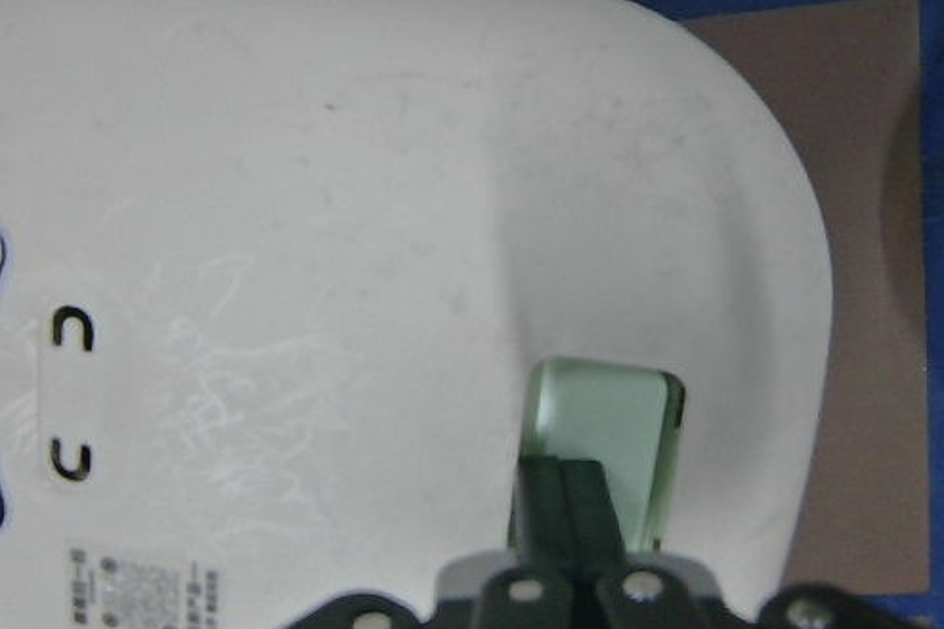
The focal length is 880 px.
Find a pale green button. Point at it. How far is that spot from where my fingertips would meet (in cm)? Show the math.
Where the fingertips would meet: pixel (560, 519), depth ≈ 16.0 cm
Pale green button: pixel (623, 434), depth ≈ 15.1 cm
Forward = object depth − fingertip depth = 15.1 − 16.0 = -0.9 cm
Right of the fingertips ≈ 1.0 cm
Down from the fingertips ≈ -1.8 cm
Straight-line distance = √(forward² + right² + down²) = √((-0.9)² + 1.0² + (-1.8)²) = 2.2 cm
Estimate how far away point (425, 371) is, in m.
0.15
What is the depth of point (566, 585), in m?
0.12
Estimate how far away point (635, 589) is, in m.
0.11
